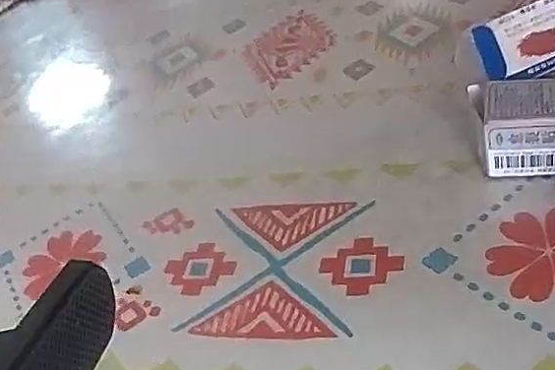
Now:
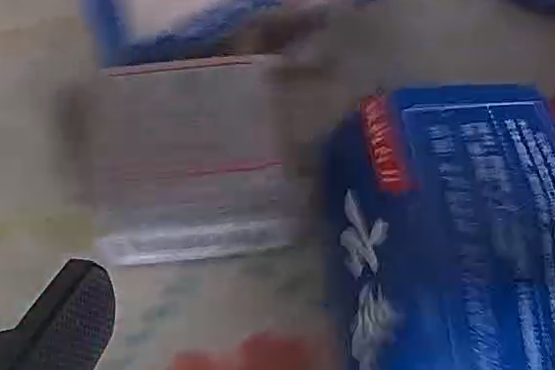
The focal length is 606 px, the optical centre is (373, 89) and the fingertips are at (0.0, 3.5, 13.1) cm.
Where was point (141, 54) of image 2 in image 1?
[511, 77]
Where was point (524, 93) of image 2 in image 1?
out of view
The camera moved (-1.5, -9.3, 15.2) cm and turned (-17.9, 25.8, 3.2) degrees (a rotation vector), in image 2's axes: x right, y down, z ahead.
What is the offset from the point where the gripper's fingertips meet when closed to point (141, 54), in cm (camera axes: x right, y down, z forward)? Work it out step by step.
Same point in image 1: (511, 77)
Lens distortion: noticeable, but triangulation still works here
Corrected for the turn = (511, 77) rotated by (17.9, -25.8, -3.2) degrees = (224, -124)
Parallax in y = -124 − 54 = -178 px
Pixels from centre = -124 − 89 = -213 px
Depth = (focal length × move down − pixels from centre × move ahead) / parallax = (606 × (-9.3) − (-213) × 15.2) / (-178) = (-5635.8 − (-3237.6)) / (-178) = -2398.2 / (-178) = 13.5 cm
Right of the camera ≈ -5.5 cm
Down from the camera ≈ -0.8 cm
Offset = (right, down, depth) − fingertips = (-5.5, -0.8, 13.5) − (0.0, 3.5, 13.1) = (-5.5, -4.3, 0.4) cm
Would the fingertips close on that exact spot? no
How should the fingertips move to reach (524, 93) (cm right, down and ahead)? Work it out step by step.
Same point in image 1: out of view, so can't triangulate
Depth ≈ 13.8 cm
Right of the camera = (x − centre x) × depth / focal length = (524 − 373) × 13.8 / 606 = 3.4 cm
Down from the camera = (y − centre y) × depth / focal length = (93 − 89) × 13.8 / 606 = 0.1 cm
Offset = (right, down, depth) − fingertips = (3.4, 0.1, 13.8) − (0.0, 3.5, 13.1) = (3.4, -3.4, 0.7) cm
Would the fingertips close on that exact spot? no
